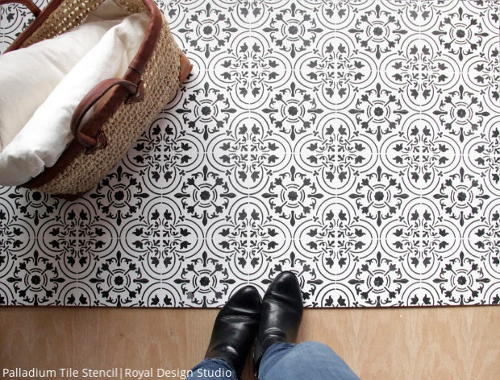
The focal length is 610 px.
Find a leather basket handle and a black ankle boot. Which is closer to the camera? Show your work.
Leather basket handle: at (93, 101), depth ≈ 112.6 cm
Black ankle boot: at (278, 315), depth ≈ 133.8 cm
Depths: 112.6 < 133.8
Closer to the camera: leather basket handle
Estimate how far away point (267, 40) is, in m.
1.454
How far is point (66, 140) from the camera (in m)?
1.161
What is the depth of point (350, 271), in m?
1.388
